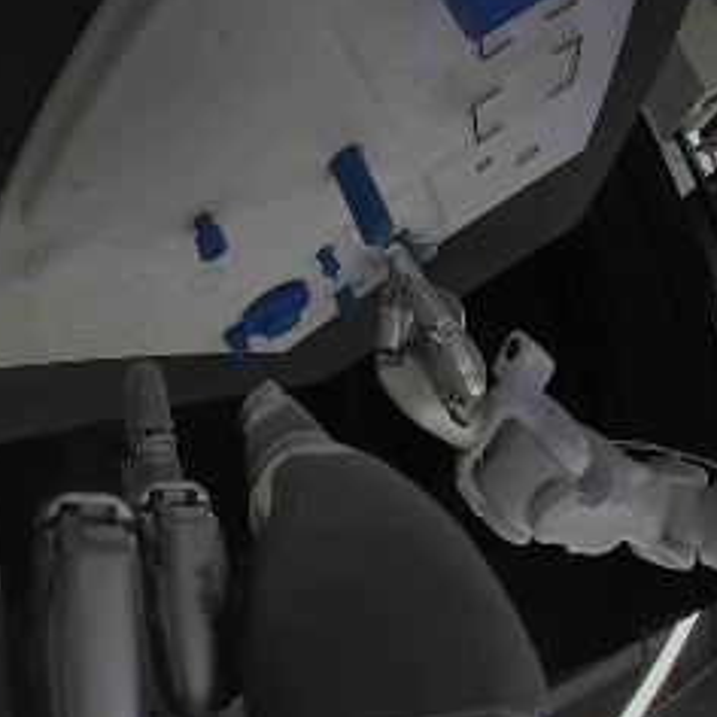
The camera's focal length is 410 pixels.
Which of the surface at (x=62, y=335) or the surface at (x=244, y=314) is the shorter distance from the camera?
surface at (x=62, y=335)

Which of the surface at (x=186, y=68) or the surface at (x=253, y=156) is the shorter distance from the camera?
surface at (x=186, y=68)

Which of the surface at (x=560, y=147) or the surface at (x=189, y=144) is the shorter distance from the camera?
surface at (x=189, y=144)

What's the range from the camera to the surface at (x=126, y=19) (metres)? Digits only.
0.089

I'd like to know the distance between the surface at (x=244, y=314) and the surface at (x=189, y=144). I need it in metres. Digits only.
0.207

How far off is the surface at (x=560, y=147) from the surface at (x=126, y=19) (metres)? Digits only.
0.361

